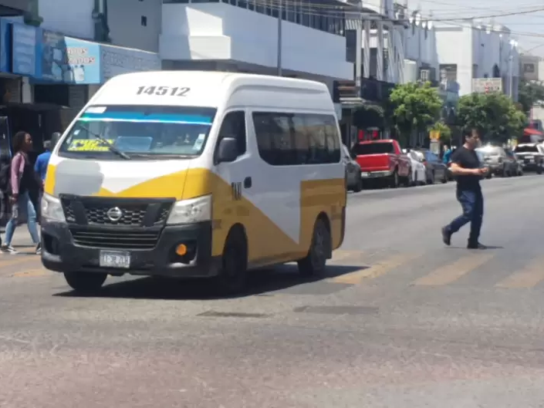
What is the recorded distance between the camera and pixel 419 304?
43.1 ft

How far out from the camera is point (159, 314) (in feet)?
39.2

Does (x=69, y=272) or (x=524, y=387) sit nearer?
(x=524, y=387)

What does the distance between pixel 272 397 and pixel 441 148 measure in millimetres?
68153

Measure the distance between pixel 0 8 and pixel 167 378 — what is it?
22.9 meters

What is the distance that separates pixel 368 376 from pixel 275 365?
0.76 metres

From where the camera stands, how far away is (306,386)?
8.48 metres

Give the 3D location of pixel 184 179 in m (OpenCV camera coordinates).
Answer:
(-0.91, -0.26, 12.78)

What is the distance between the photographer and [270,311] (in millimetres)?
12338

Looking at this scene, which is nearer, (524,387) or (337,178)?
(524,387)

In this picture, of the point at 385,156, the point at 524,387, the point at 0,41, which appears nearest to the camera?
the point at 524,387

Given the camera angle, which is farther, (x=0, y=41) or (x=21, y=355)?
(x=0, y=41)

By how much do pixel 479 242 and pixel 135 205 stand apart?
32.8 ft

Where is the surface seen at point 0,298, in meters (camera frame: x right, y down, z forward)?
(-2.92, 1.01, 13.12)

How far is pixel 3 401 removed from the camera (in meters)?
7.83

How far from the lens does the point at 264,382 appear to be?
28.2 ft

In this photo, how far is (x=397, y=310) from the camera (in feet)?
41.4

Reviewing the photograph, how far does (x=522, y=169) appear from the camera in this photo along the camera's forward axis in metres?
70.0

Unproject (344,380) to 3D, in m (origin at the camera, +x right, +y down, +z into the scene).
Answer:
(0.52, 1.26, 8.73)

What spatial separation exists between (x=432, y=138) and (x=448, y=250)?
2030 inches

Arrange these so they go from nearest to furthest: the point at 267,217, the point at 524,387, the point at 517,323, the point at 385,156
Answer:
the point at 524,387, the point at 517,323, the point at 267,217, the point at 385,156

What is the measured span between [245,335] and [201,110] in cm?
362

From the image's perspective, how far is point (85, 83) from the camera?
116 ft
